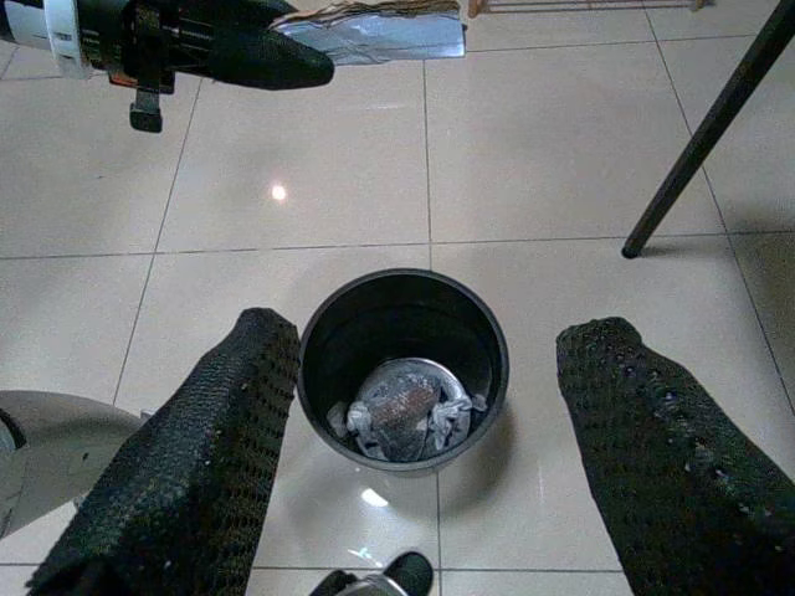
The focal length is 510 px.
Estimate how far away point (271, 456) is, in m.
0.081
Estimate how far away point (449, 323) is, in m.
0.704
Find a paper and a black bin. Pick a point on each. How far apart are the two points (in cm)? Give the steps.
Paper: at (401, 30), depth: about 26.9 cm
Black bin: at (442, 323), depth: about 71.2 cm
Difference across the image: about 19.4 cm
Depth difference = 71.2 - 26.9 = 44.3 cm
Total distance = sqrt(difference across the image^2 + depth difference^2) = sqrt(19.4^2 + 44.3^2) = 48.4 cm
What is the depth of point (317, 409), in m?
0.628
